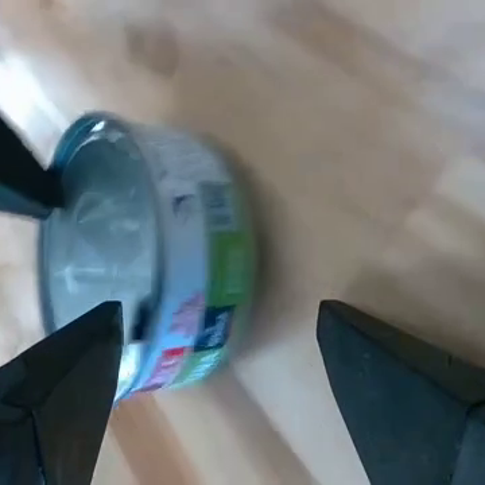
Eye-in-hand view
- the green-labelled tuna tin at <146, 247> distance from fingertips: 3 cm
